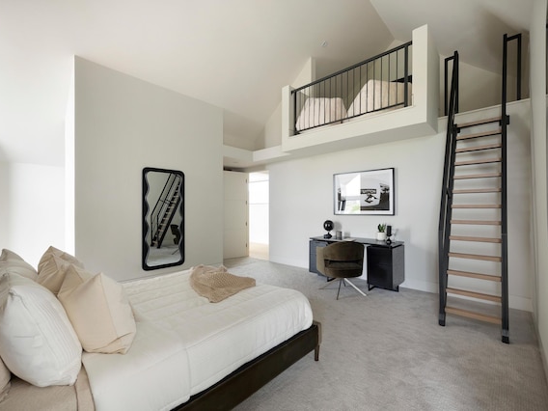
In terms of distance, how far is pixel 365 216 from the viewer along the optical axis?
4.63 meters

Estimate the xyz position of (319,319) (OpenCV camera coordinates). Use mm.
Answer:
(503, 1261, 2999)

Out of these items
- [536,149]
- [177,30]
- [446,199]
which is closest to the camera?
[536,149]

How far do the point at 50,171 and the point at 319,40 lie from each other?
5.75 meters

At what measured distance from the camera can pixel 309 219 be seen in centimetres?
539

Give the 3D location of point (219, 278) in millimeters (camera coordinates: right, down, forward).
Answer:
(-465, 621, 2305)

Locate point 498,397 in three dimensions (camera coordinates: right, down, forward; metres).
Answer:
(1.46, 1.25, 1.78)

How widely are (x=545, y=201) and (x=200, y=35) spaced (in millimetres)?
4248

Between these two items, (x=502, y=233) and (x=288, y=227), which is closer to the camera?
(x=502, y=233)

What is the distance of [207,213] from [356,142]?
2.70 metres

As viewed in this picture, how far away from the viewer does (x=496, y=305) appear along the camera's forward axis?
3370mm

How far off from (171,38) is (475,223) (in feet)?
14.2

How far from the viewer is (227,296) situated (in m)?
2.05

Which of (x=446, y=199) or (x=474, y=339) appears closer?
(x=474, y=339)

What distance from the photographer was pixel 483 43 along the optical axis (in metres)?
3.83

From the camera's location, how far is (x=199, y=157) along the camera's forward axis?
462 cm

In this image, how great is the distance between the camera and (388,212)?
433 cm

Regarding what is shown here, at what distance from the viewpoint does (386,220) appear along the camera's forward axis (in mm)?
4391

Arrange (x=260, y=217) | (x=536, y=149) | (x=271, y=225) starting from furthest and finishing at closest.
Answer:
1. (x=260, y=217)
2. (x=271, y=225)
3. (x=536, y=149)

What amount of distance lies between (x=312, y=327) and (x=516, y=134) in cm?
343

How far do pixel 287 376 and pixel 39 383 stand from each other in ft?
4.92

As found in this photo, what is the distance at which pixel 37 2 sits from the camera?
274 centimetres

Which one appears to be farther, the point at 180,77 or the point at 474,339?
the point at 180,77
